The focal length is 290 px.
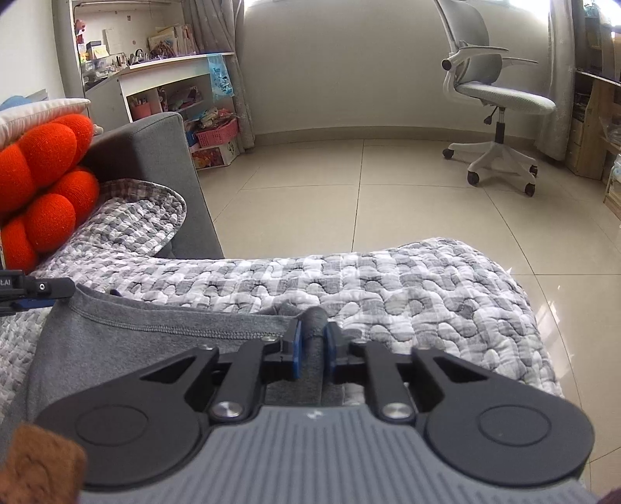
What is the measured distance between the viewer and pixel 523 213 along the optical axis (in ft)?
3.177

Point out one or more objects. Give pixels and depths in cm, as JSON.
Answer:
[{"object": "chair", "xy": [500, 100], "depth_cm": 92.9}, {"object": "garment", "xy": [155, 340], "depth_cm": 17.6}, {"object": "floor", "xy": [388, 186], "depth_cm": 124.7}]

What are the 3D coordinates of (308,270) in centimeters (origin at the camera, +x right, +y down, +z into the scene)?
(-0.3, 1.2, 25.3)

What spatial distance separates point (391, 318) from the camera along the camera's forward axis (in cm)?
19.1

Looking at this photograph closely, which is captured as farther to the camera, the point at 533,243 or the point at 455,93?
the point at 455,93

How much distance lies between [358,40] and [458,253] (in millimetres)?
1773

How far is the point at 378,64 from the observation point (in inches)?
58.53

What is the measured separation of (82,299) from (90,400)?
22.4cm

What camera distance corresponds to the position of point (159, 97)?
128.8cm

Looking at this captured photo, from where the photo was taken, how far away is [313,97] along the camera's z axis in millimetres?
1705

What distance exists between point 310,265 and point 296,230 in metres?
0.804

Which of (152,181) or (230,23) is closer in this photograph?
(152,181)

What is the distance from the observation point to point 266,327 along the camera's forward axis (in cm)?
16.2

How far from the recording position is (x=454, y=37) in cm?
91.4

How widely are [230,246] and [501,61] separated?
169.8 centimetres

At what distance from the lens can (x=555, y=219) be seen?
2.976ft

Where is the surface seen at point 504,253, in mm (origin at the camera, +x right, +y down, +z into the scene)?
(640, -12, 806)

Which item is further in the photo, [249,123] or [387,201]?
[249,123]
